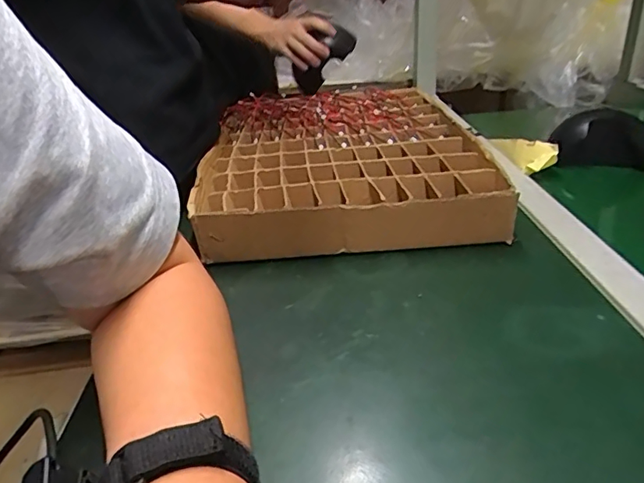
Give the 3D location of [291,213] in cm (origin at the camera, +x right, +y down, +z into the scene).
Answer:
(-2.7, -2.5, 45.0)

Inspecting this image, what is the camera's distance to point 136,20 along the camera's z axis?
547mm

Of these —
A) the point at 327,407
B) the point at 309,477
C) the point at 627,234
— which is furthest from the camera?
the point at 627,234

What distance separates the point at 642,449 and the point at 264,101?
2.270ft

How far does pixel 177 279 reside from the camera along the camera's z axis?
32.6 centimetres

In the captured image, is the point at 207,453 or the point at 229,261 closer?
the point at 207,453

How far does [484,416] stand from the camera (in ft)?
1.00

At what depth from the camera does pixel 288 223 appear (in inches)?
17.98

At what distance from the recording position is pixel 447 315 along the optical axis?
1.301 feet

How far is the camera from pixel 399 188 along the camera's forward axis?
0.48 meters

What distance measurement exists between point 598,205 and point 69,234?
602 mm

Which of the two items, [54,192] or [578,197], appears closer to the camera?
[54,192]

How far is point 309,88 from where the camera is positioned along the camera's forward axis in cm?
88.2

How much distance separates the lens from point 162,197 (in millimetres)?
332

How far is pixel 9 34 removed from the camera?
0.781 ft

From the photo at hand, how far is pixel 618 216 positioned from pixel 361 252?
0.36 m

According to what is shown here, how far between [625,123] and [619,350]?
38.1 centimetres

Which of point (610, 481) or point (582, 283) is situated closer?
point (610, 481)

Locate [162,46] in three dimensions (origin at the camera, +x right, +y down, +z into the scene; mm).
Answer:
(-178, -218, 566)

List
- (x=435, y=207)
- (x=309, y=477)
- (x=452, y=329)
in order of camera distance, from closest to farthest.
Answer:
(x=309, y=477) → (x=452, y=329) → (x=435, y=207)

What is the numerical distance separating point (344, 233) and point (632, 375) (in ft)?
0.81

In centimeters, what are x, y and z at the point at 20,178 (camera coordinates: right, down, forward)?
(-14.2, -3.0, 24.0)

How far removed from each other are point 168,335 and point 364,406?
0.13 metres
